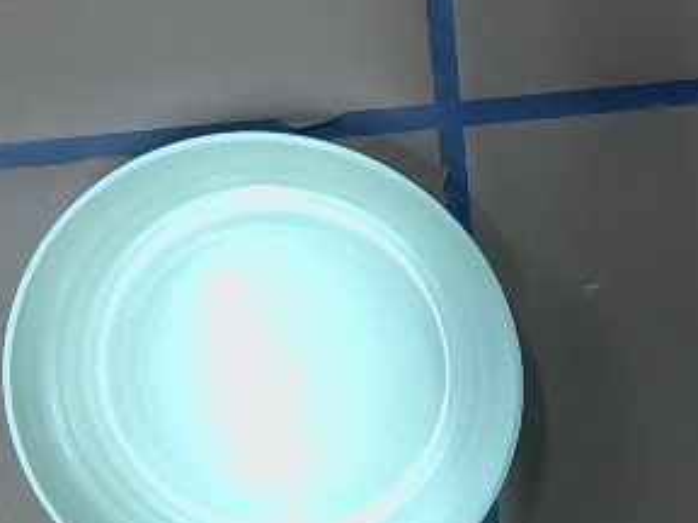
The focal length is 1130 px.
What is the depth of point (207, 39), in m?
0.429
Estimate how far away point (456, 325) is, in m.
0.446
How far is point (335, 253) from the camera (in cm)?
44.4
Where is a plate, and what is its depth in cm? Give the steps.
Pixel: (265, 345)
Edges: (13, 311), (515, 442)
Apparent size = sqrt((515 - 13)**2 + (442 - 311)**2) = 519 px
Physical size ~ 19.9 cm
Depth = focal length * physical size / apparent size = 1130 * 19.9 / 519 = 43.3 cm
